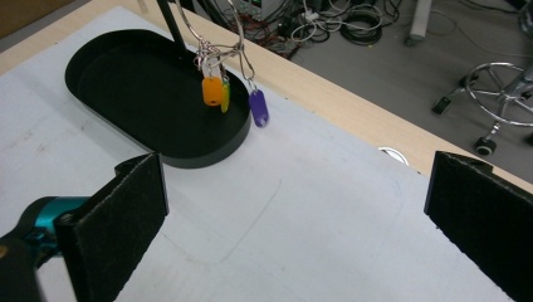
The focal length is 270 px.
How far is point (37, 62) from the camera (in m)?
0.44
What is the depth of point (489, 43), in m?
1.35
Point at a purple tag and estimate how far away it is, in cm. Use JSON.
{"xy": [255, 100], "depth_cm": 33.9}
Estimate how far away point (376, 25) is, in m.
1.37
